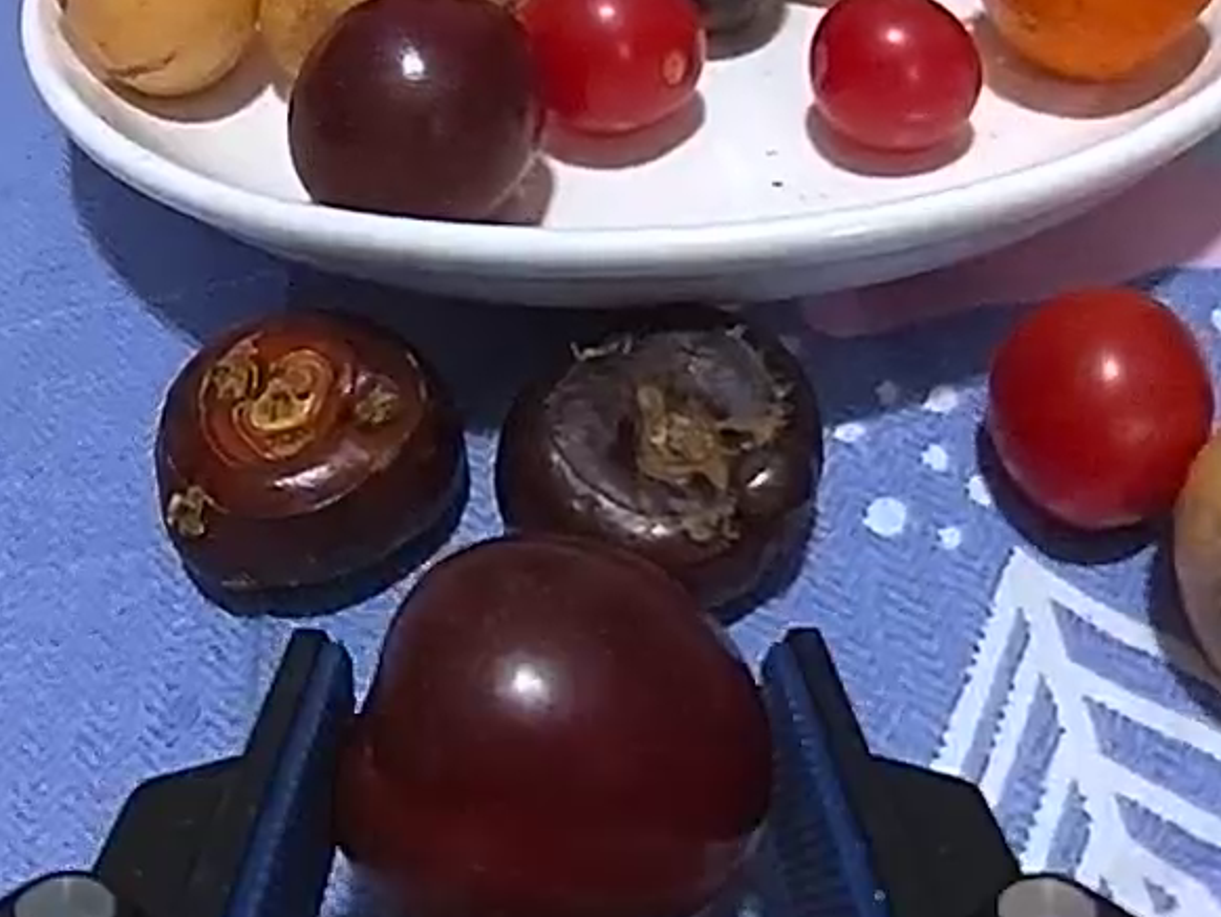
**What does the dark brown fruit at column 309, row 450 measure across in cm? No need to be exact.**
Approximately 4 cm.

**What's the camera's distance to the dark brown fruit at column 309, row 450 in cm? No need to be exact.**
16 cm from the camera.

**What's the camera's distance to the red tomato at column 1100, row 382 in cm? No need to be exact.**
Maybe 15 cm.

